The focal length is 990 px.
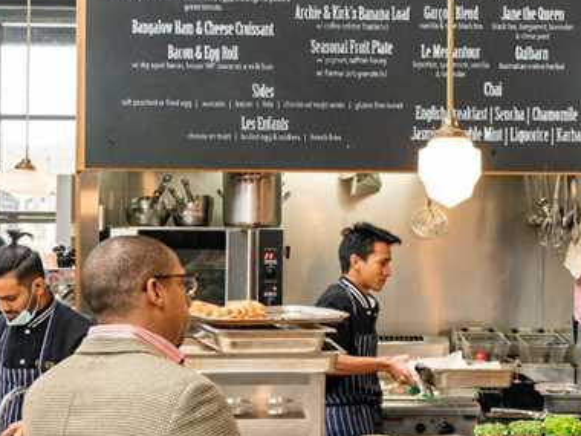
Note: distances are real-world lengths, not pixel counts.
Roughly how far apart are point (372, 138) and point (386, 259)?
2.05ft

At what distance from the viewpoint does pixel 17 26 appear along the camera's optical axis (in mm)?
8724

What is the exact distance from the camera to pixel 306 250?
19.4 ft

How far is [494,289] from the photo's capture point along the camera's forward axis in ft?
19.4

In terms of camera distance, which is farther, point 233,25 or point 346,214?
point 346,214

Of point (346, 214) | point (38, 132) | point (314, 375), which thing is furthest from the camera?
point (38, 132)

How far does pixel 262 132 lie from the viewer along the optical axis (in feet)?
12.0

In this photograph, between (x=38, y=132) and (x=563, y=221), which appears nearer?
(x=563, y=221)

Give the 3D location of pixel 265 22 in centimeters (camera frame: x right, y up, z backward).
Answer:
(-9, 72, -364)

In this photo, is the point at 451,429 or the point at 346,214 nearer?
the point at 451,429

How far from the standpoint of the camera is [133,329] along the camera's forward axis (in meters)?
2.08

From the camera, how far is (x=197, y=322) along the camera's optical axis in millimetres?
3453

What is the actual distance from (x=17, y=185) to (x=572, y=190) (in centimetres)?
401

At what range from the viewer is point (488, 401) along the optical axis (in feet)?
16.7

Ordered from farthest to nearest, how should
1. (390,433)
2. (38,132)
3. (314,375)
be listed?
1. (38,132)
2. (390,433)
3. (314,375)

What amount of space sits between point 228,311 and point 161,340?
1.28 metres

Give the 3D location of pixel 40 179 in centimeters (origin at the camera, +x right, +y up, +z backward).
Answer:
(-183, 28, -719)

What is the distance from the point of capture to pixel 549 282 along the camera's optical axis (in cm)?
575

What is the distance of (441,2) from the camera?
3.69 metres

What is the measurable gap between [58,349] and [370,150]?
1.36 metres

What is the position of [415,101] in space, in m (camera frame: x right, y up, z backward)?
(0.46, 0.43, -3.68)

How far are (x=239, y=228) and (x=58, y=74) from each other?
164 inches

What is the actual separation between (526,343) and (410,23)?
2337 millimetres
